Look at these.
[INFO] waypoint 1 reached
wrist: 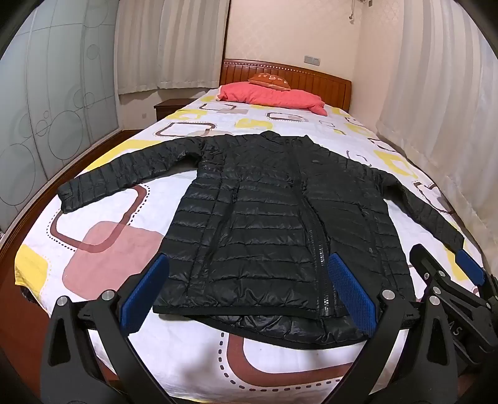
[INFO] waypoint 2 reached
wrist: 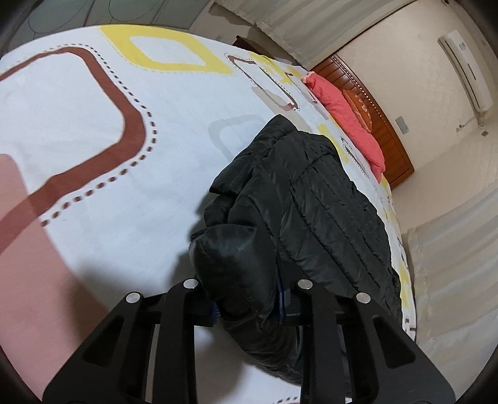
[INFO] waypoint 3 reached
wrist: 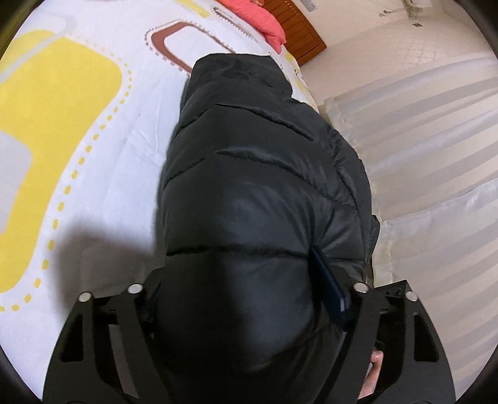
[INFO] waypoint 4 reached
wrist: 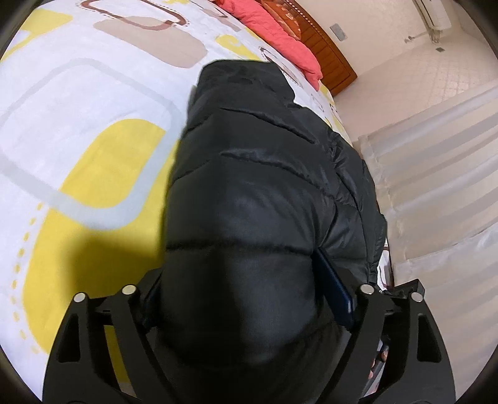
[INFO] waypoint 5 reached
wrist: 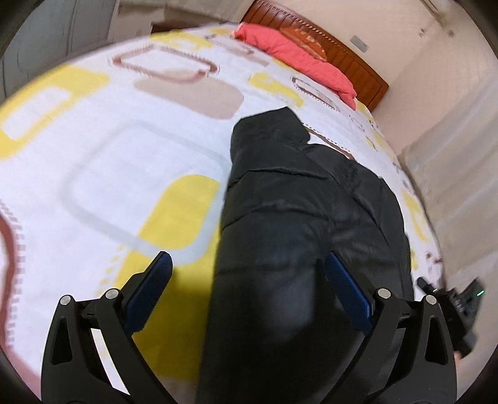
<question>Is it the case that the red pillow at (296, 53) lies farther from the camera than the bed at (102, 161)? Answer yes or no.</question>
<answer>yes</answer>
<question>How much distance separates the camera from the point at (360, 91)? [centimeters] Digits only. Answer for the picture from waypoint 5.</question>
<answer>129.1</answer>
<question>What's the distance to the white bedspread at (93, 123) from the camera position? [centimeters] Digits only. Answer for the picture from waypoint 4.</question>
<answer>10.5</answer>
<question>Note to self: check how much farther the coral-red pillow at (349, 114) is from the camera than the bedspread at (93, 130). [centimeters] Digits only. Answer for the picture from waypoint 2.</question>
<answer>98.7</answer>
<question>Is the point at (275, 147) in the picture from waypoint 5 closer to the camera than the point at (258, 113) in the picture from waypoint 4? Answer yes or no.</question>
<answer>no</answer>
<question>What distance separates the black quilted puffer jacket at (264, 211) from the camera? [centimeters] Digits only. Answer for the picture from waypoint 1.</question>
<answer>36.3</answer>
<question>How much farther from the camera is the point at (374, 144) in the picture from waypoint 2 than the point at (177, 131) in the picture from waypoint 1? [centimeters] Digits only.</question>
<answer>38.9</answer>
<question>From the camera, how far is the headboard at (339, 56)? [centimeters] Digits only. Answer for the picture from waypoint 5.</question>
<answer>112.0</answer>
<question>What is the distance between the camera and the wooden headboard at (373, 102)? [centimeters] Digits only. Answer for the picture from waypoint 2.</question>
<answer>130.5</answer>
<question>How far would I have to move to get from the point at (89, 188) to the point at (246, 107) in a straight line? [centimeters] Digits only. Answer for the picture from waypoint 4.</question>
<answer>12.0</answer>
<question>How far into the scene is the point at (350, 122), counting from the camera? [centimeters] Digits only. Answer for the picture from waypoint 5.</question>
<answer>73.2</answer>
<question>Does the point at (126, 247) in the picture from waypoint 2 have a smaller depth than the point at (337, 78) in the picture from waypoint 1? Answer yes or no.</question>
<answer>yes</answer>
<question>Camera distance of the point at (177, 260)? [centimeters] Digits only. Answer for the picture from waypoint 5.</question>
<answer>15.2</answer>
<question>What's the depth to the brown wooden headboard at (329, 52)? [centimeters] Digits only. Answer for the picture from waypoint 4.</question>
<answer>115.9</answer>
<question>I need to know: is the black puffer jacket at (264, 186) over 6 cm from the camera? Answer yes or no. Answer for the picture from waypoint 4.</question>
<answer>yes</answer>
